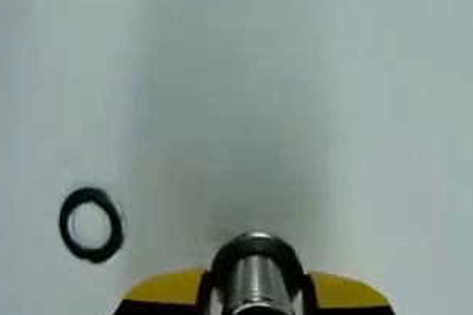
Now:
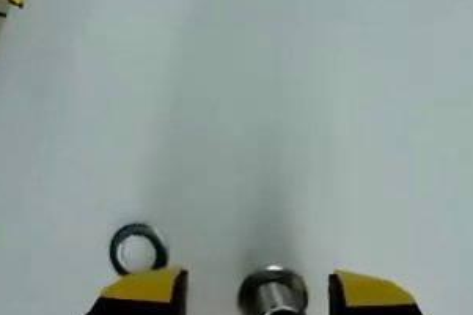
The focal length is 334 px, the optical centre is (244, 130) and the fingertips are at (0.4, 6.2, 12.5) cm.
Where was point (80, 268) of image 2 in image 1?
[43, 245]
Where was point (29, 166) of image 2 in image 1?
out of view
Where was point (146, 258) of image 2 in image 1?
[100, 231]
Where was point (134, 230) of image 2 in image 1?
[85, 197]
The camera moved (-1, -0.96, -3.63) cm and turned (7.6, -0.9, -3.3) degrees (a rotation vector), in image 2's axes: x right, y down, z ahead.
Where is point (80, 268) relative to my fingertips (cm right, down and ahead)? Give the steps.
Same point in image 1: (43, 245)
Lens distortion: too large to triangulate
Depth ≈ 16.7 cm
Right of the camera ≈ -9.6 cm
Down from the camera ≈ 8.1 cm
From the fingertips = (right, down, depth) - fingertips = (-9.6, 8.1, 16.7) - (0.4, 6.2, 12.5) = (-10.0, 1.9, 4.2) cm
Would the fingertips close on that exact spot? no
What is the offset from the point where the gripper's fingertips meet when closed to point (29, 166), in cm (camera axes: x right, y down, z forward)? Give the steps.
Same point in image 1: out of view, so can't triangulate
Depth ≈ 18.5 cm
Right of the camera ≈ -14.1 cm
Down from the camera ≈ 2.3 cm
From the fingertips = (right, down, depth) - fingertips = (-14.1, 2.3, 18.5) - (0.4, 6.2, 12.5) = (-14.5, -3.9, 6.0) cm
Would the fingertips close on that exact spot? no
